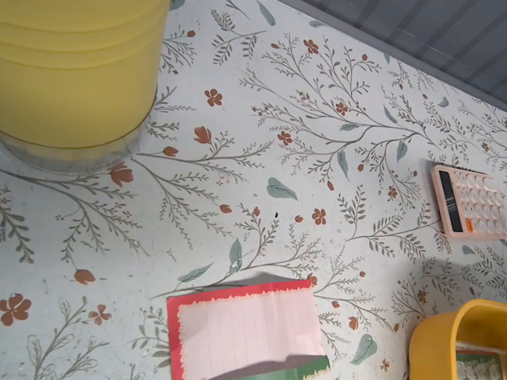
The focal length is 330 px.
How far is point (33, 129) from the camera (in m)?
0.173
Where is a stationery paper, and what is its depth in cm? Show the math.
Pixel: (234, 329)
Opposite edges: (171, 358), (320, 335)
Size in pixels = sqrt((320 - 171)^2 + (358 - 335)^2) = 151 px
True size ≈ 12.0 cm
Distance from the camera = focal length * true size / size in pixels = 330 * 12.0 / 151 = 26.2 cm
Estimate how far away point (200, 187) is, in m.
0.273
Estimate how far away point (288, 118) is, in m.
0.333
